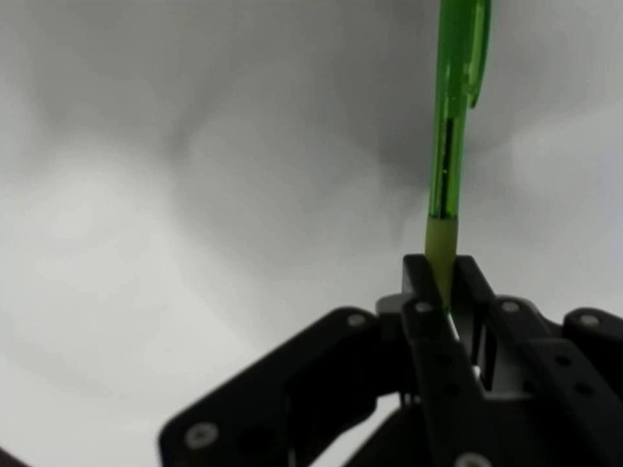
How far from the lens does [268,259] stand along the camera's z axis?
8.81 inches

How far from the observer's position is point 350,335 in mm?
113

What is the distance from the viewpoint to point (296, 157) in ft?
0.700

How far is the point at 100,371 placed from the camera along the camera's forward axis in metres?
0.229

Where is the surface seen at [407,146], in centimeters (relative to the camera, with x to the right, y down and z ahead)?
(4.4, -4.0, 21.5)

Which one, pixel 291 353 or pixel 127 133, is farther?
pixel 127 133

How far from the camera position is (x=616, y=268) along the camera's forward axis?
247 mm

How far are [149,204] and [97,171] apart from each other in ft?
0.079

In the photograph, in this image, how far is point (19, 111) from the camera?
201 millimetres

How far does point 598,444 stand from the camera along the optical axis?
0.070 m

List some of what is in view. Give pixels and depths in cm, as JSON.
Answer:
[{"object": "green pen", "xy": [451, 130], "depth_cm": 14.7}]

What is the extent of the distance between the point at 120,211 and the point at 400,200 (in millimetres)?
124

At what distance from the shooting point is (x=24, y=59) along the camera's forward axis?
197 millimetres

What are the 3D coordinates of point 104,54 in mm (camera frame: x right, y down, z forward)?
(-82, -71, 198)

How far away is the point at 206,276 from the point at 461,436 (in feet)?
0.549

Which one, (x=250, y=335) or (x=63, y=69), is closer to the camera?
(x=63, y=69)

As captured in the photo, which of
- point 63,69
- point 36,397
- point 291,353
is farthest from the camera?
point 36,397

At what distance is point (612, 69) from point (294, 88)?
153 millimetres
